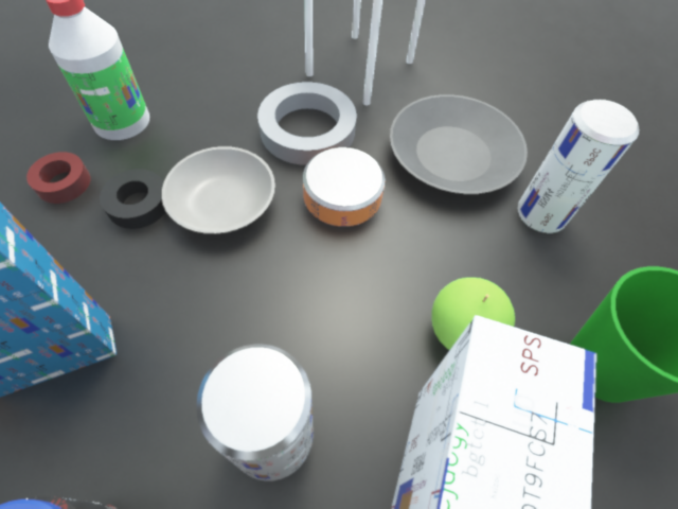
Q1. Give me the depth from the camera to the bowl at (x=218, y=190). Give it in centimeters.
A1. Around 48.6cm.

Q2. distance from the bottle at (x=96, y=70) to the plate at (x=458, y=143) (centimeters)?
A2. It comes to 39.8cm.

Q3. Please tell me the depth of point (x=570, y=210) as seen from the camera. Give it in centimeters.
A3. It's about 44.1cm away.

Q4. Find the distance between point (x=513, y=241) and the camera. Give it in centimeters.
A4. Roughly 47.1cm from the viewpoint.

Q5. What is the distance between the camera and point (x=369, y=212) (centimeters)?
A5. Estimated at 46.2cm.

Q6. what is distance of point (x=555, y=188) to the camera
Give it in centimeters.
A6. Approximately 42.4cm.

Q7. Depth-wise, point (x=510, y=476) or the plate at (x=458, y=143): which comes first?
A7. Looks like point (x=510, y=476).

